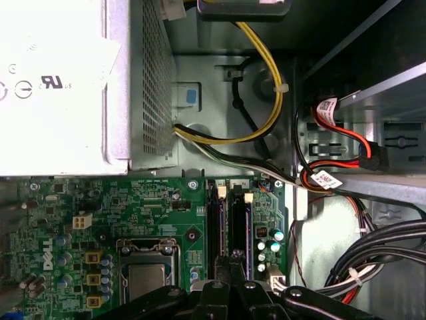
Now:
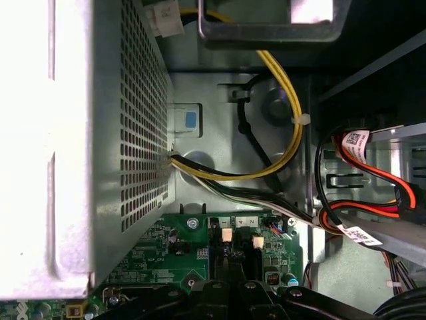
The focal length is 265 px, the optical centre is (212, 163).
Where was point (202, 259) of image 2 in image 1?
[201, 215]
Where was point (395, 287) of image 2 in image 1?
[361, 232]
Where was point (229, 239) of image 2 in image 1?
[224, 196]
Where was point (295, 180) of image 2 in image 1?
[283, 149]
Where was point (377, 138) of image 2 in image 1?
[344, 104]
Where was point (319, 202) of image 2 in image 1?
[302, 167]
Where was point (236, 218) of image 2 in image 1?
[230, 180]
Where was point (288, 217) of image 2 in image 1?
[275, 178]
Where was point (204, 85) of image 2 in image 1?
[202, 66]
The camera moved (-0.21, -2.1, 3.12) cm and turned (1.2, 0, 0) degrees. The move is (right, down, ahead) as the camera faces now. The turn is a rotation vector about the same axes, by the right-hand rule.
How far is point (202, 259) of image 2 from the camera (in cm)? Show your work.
Same point in image 1: (201, 215)
Lens distortion: small
With the camera's turn undone = (201, 215) rotated by (-1.2, 0, 0) degrees = (201, 221)
Disparity in y = 221 - 259 = -38 px
Pixels from centre = 221 - 163 = 58 px
Depth = (focal length * move down - pixels from centre * move ahead) / disparity = (265 * (-2.1) - 58 * 3.12) / (-38) = (-556.5 - 180.96) / (-38) = -737.46 / (-38) = 19.4 cm
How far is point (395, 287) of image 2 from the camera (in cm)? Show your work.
Same point in image 1: (361, 232)
Lens distortion: small
With the camera's turn undone = (361, 232) rotated by (-1.2, 0, 0) degrees = (362, 238)
Disparity in y = 238 - 287 = -49 px
Pixels from centre = 238 - 163 = 75 px
Depth = (focal length * move down - pixels from centre * move ahead) / disparity = (265 * (-2.1) - 75 * 3.12) / (-49) = (-556.5 - 234) / (-49) = -790.5 / (-49) = 16.1 cm
